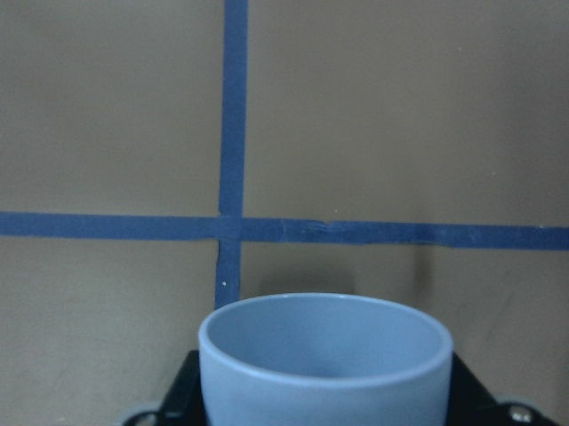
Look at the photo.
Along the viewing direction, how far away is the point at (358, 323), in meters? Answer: 0.151m.
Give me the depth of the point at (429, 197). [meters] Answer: 0.174m.
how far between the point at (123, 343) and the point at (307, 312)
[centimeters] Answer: 8.0cm.
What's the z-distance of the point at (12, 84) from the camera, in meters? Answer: 0.173m.
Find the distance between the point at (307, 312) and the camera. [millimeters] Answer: 154mm.
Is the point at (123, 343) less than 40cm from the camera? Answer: Yep.
